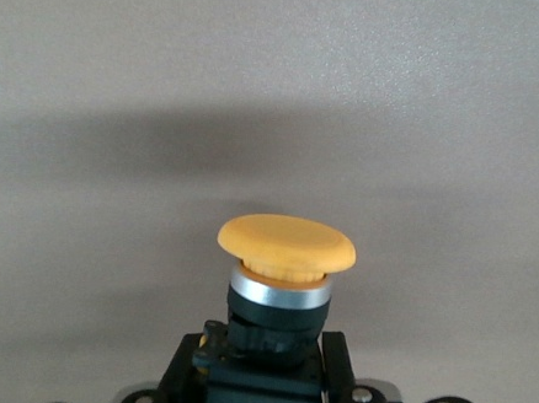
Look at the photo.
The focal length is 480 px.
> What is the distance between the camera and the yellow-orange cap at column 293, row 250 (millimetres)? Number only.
128
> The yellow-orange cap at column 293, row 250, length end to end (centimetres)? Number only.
3.9
